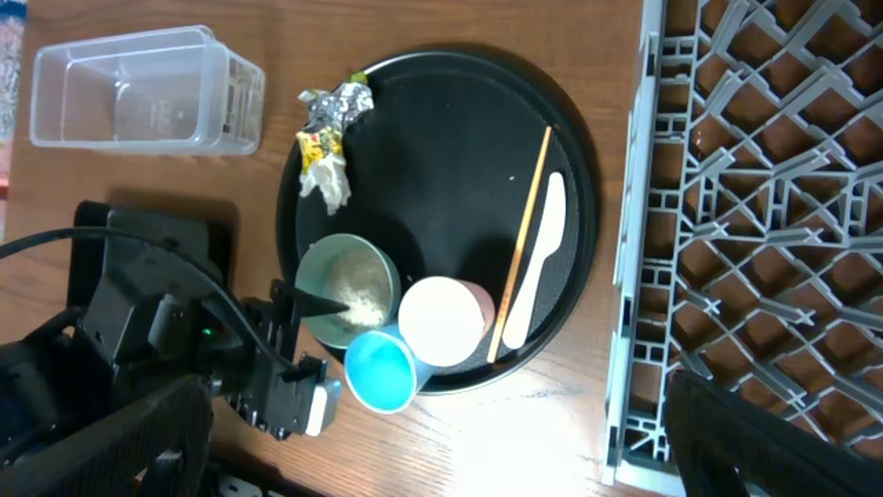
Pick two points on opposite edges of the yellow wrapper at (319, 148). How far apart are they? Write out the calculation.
Actual size: about 4.9 cm
Opposite edges: (300, 152), (341, 145)
Apparent size = sqrt((341 - 300)^2 + (152 - 145)^2) = 42 px
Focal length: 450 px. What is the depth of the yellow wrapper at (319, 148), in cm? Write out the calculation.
Depth = focal length * actual size / apparent size = 450 * 4.9 / 42 = 52.5 cm
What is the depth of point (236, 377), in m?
0.365
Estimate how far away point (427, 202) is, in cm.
48.4
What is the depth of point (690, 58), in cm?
38.8
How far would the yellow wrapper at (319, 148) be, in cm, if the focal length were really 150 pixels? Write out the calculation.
Depth = focal length * actual size / apparent size = 150 * 4.9 / 42 = 17.5 cm
